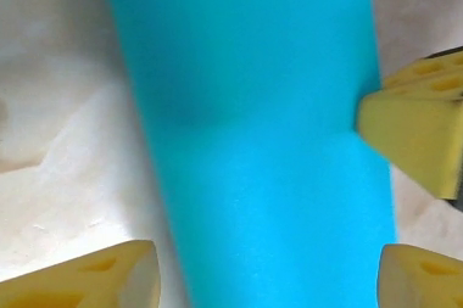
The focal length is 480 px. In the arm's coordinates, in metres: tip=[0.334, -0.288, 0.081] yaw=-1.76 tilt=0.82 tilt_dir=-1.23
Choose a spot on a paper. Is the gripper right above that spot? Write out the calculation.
Paper: pixel (249, 75)
Where the gripper would land: (119, 195)
Error right in the image ≈ 0.023 m
Error up in the image ≈ 0.036 m
Image right, in the arm's axes = (cos(yaw), sin(yaw)) = (cos(-1.76), sin(-1.76)) = (-0.188, -0.982)
Image up, in the arm's axes = (-sin(yaw), cos(yaw)) = (0.982, -0.188)
Move = error right * image right + error up * image up = 0.023 * (-0.188, -0.982) + 0.036 * (0.982, -0.188) = (0.031, -0.029) m
Target = tip + move = (0.334, -0.288) + (0.031, -0.029) = (0.365, -0.317) m
Length of the move = sqrt(0.031^2 + (-0.029)^2) = 0.042 m
Lined up (within 0.02 m)? 0.042 >= 0.02, so no
